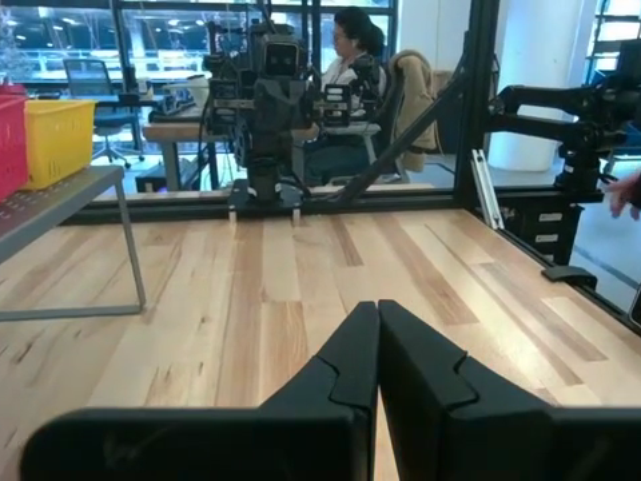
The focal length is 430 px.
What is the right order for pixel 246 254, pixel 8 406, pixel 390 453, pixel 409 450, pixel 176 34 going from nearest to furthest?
pixel 409 450, pixel 390 453, pixel 8 406, pixel 246 254, pixel 176 34

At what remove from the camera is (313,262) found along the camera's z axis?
0.579 m

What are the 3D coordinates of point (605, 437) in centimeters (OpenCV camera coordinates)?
(2.3, 1.6, 3.4)

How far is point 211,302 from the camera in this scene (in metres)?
0.484

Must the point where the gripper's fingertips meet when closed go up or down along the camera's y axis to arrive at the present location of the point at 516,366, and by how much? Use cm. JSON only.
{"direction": "down", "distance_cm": 9.1}

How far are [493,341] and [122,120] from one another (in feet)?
15.153

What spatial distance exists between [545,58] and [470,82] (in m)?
3.721

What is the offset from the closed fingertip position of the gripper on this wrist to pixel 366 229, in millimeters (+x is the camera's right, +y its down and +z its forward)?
(59, -38, 584)

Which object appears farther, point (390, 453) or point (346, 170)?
point (346, 170)

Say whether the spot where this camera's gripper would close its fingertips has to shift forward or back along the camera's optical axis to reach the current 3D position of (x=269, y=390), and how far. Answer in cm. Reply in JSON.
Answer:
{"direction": "forward", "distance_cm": 24.0}

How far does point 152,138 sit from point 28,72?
3.057 m

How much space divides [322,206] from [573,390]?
0.508 meters

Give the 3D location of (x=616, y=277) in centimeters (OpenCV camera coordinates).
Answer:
(166.6, 20.7, 233.9)

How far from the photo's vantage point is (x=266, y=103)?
54.6cm

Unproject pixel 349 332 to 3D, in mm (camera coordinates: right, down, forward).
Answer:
(6, 18, 85)

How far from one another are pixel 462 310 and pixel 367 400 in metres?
0.427

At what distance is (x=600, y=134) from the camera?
75.3 centimetres

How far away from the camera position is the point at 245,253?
24.07 inches

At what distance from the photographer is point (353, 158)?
8.079 feet

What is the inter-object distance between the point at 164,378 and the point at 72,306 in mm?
184

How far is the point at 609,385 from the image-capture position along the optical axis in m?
0.342

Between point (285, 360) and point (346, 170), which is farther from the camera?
point (346, 170)

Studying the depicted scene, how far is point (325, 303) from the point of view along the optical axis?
1.561 feet

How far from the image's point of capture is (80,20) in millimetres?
3932

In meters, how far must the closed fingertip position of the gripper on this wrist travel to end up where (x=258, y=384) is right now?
0.276

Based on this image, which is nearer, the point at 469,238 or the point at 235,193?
the point at 469,238

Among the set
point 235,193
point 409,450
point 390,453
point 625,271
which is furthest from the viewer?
point 625,271
